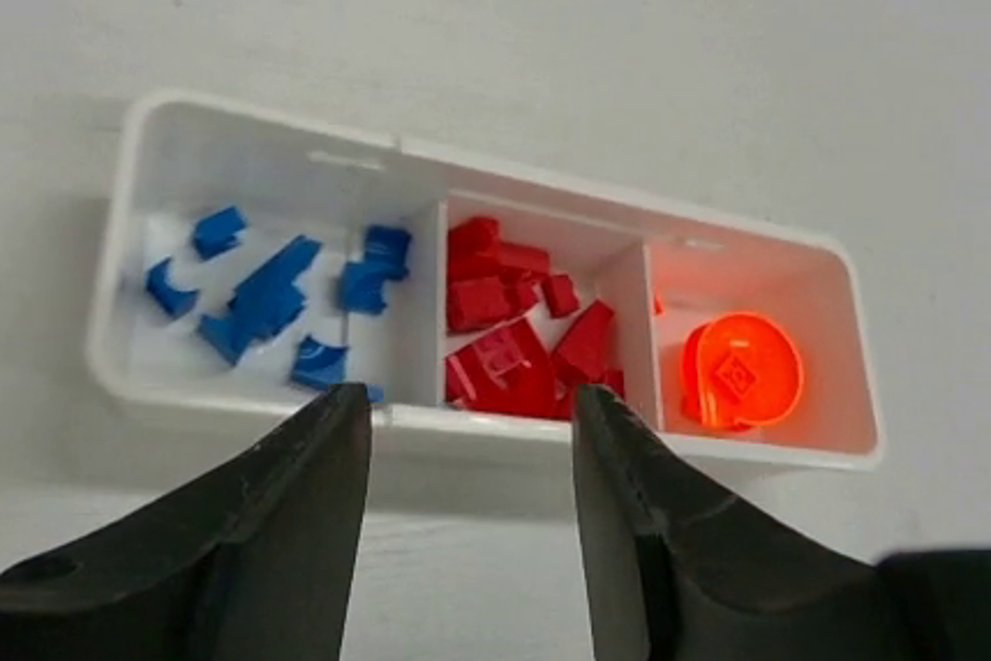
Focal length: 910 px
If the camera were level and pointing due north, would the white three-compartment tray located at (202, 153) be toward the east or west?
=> west
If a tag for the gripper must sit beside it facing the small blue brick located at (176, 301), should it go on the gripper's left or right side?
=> left
